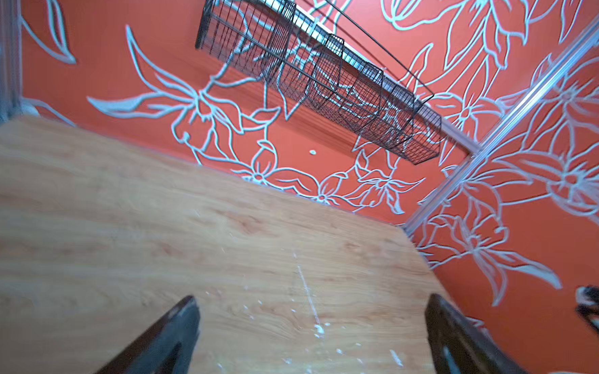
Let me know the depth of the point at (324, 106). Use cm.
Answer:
58.2cm.
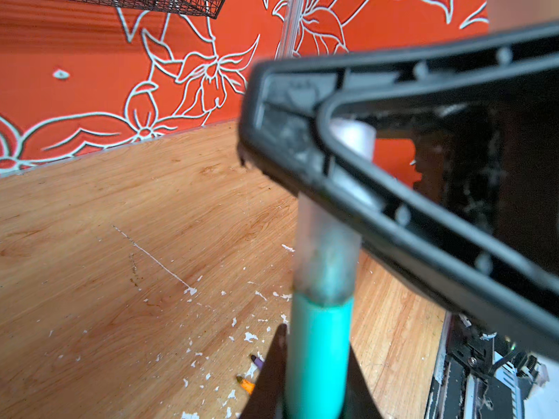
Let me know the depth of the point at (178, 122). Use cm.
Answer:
65.3cm.
